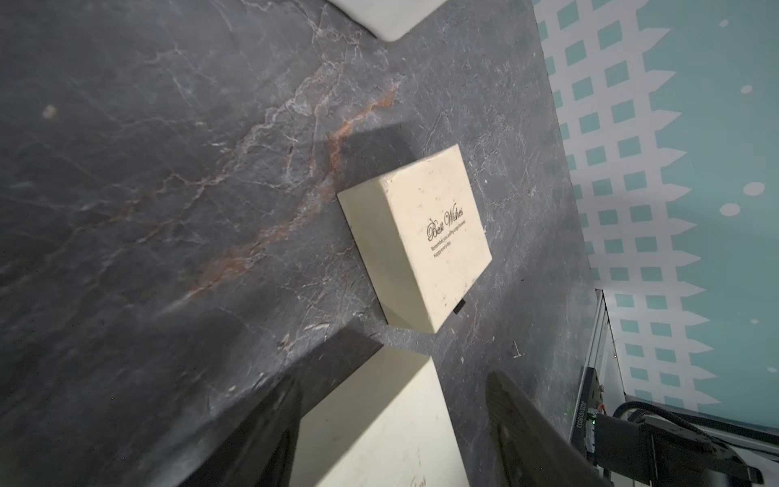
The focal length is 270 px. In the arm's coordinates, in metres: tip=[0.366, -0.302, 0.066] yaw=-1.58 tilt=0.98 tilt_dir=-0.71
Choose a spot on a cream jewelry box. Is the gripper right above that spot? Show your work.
Cream jewelry box: pixel (412, 214)
Spot straight below the gripper: (319, 366)
Error right in the image ≈ 0.026 m
Error up in the image ≈ 0.068 m
Image right, in the arm's axes = (cos(yaw), sin(yaw)) = (cos(-1.58), sin(-1.58)) = (-0.009, -1.000)
Image up, in the arm's axes = (-sin(yaw), cos(yaw)) = (1.000, -0.009)
Move = error right × image right + error up × image up = 0.026 × (-0.009, -1.000) + 0.068 × (1.000, -0.009) = (0.068, -0.027) m
Goal = tip + move = (0.366, -0.302) + (0.068, -0.027) = (0.434, -0.329) m
Length of the move = √(0.068² + (-0.027)²) = 0.073 m
Lined up (within 0.02 m)? 0.073 ≥ 0.02, so no
